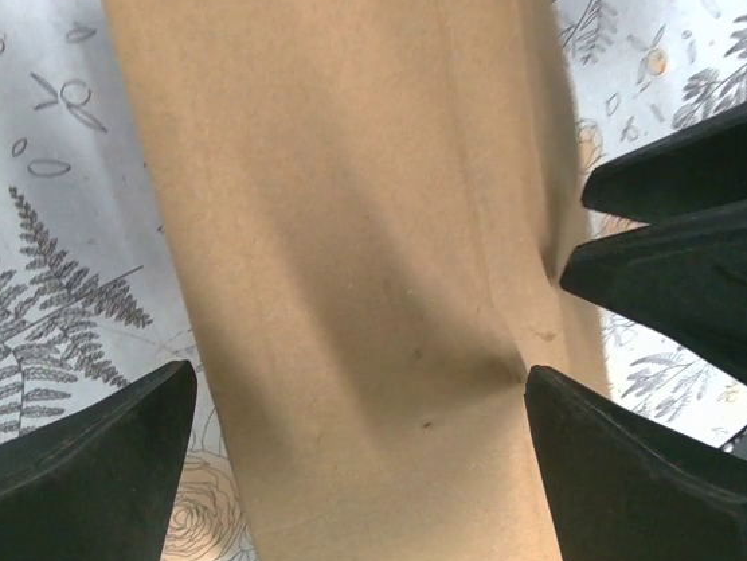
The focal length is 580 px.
Projected onto the approach axis, the distance from the fingertips to the cardboard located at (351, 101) comes to 2.8 centimetres.
The off-center distance of the cardboard from the gripper centerline is 0.2 centimetres left.
